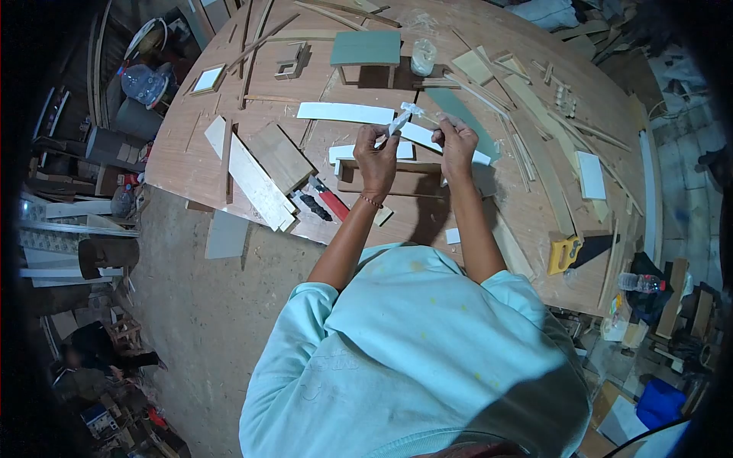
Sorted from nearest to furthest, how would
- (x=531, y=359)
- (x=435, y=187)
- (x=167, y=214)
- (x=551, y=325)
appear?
(x=531, y=359) < (x=551, y=325) < (x=435, y=187) < (x=167, y=214)

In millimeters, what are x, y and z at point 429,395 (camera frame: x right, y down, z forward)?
(44, 139, 168)

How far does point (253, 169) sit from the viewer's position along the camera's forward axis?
55.3 centimetres

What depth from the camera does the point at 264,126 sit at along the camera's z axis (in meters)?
0.574

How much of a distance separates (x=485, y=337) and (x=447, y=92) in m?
0.630

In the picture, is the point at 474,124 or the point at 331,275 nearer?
the point at 331,275

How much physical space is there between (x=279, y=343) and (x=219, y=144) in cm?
63.7

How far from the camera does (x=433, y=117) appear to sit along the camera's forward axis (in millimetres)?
348

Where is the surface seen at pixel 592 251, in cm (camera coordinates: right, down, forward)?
(70.2, 4.9, 53.1)

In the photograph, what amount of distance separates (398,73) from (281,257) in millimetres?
1179

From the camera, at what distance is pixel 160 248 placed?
4.643 feet

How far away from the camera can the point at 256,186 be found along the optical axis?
55.0cm

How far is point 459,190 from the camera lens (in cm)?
34.6

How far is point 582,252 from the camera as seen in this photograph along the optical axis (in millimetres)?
523

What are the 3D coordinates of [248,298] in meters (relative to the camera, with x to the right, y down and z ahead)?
(-0.856, 0.400, 1.331)

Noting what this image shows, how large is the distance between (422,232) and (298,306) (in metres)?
0.359

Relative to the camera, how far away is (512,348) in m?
0.193

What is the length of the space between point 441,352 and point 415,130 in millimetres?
520

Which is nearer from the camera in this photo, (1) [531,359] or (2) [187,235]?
(1) [531,359]

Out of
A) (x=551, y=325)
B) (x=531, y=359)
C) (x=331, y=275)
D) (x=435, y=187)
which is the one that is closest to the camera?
(x=531, y=359)

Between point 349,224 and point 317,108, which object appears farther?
point 317,108

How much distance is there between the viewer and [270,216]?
554 mm

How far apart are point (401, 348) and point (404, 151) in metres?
0.456
